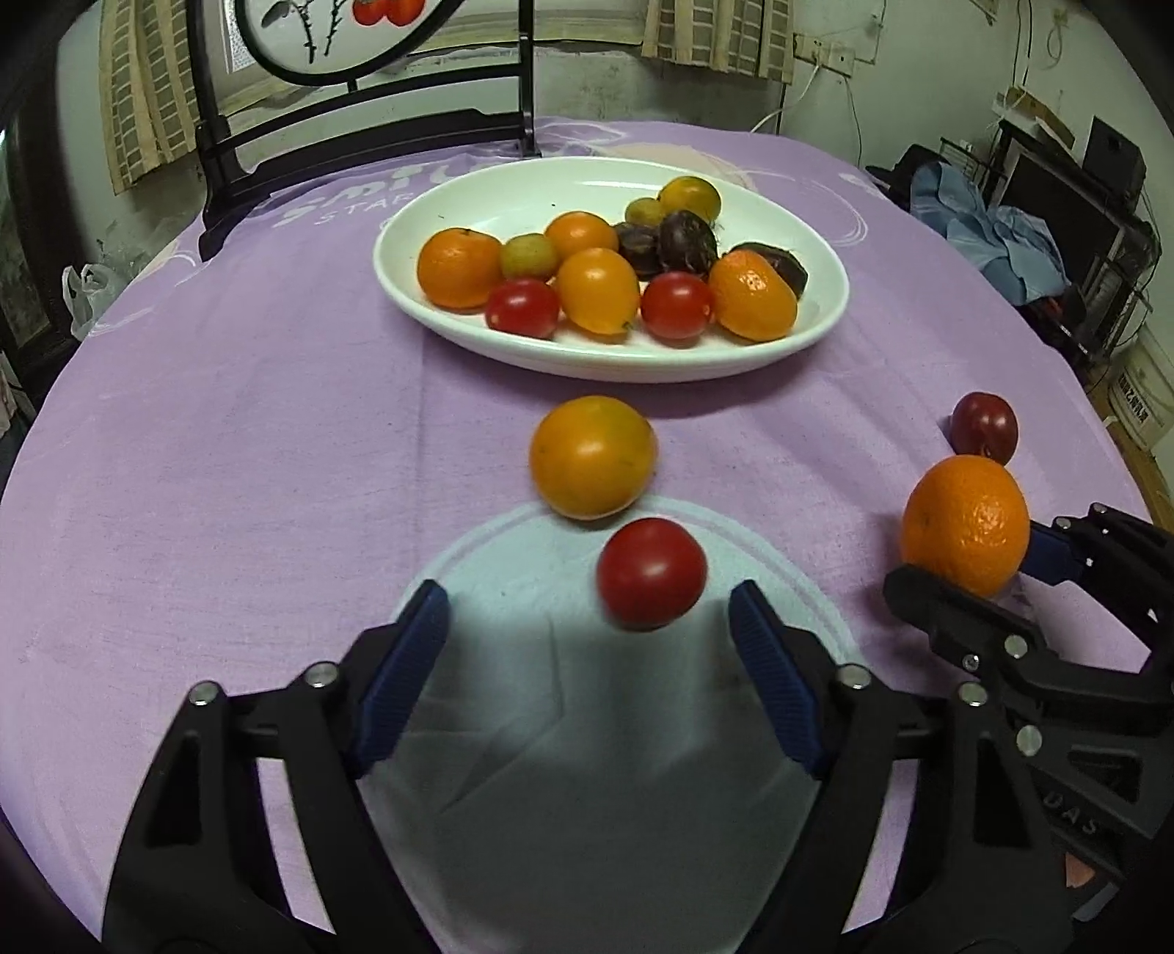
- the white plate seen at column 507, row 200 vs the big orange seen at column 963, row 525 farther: the white plate
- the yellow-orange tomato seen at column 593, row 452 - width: 3.8 cm
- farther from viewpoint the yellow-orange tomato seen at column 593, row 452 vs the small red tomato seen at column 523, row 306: the small red tomato
